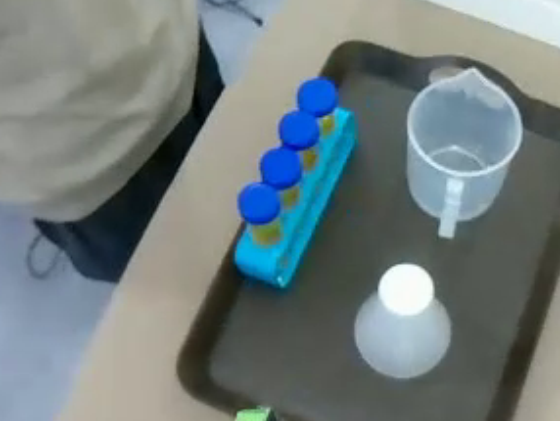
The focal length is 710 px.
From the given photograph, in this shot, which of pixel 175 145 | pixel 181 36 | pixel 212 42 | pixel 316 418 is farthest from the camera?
pixel 212 42

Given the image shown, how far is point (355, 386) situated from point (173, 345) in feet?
0.566

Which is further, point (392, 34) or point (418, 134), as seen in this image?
point (392, 34)

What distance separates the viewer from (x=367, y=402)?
1.976 ft

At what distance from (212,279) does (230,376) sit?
0.096 metres

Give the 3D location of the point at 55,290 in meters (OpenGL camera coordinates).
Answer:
(-0.564, -0.196, -1.714)

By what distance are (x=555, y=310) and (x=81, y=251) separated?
1.988 feet

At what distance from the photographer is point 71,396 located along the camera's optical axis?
64.6 cm

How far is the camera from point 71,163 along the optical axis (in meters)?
0.717

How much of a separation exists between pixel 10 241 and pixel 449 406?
1470 millimetres

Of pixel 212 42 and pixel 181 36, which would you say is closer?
pixel 181 36

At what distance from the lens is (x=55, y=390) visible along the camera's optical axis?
1.622 m

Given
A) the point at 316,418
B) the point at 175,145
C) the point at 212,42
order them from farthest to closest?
the point at 212,42 → the point at 175,145 → the point at 316,418

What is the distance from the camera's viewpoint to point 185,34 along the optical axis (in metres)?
0.766

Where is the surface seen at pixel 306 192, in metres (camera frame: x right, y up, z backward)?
(0.023, 0.015, -0.623)

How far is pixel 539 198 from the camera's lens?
2.140 feet

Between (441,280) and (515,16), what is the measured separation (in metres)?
0.301

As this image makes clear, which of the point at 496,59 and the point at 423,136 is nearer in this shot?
the point at 423,136

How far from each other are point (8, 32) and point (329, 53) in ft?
1.049

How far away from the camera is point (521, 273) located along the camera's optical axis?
24.66 inches

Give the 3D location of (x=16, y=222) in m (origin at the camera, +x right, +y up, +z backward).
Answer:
(-0.700, -0.030, -1.801)

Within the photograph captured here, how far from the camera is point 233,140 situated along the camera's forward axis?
2.383 ft

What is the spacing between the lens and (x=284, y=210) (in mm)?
616
